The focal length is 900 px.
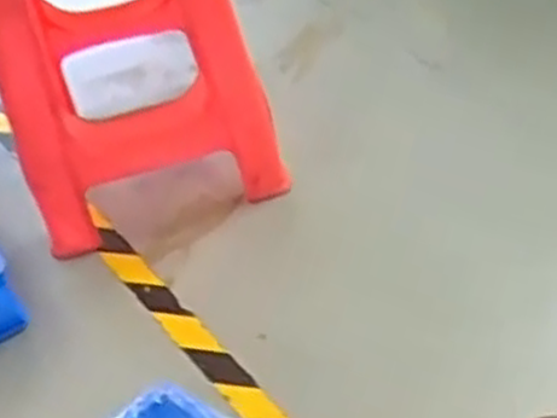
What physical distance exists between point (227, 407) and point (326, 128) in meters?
0.56

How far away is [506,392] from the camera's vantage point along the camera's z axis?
1.27 metres

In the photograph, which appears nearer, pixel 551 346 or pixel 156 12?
pixel 551 346

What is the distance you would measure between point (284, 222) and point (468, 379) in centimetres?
38.3

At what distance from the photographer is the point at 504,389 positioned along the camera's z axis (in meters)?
1.27

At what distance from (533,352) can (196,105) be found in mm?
610

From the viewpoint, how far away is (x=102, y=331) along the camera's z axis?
1323mm

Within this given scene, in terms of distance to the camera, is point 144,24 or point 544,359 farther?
point 144,24

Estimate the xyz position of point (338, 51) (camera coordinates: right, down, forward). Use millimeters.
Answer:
(102, -263, 1515)

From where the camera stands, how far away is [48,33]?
5.575 feet

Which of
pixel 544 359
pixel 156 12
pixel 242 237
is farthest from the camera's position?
pixel 156 12

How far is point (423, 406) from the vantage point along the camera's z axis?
51.50 inches

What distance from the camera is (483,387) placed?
1.28 m

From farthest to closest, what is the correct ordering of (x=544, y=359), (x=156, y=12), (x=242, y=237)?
1. (x=156, y=12)
2. (x=242, y=237)
3. (x=544, y=359)

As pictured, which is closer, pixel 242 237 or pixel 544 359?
pixel 544 359

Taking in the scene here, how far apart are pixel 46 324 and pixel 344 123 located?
564mm

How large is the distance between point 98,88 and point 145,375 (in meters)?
0.74

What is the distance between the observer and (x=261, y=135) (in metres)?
1.43

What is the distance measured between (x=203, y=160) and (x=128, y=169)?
0.11 m

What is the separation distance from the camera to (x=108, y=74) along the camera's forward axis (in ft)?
5.85

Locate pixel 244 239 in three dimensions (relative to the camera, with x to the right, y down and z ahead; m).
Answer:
(-0.050, 0.048, 1.413)

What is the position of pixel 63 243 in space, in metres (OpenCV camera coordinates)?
(-0.318, 0.053, 1.406)

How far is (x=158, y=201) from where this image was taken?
141.1cm
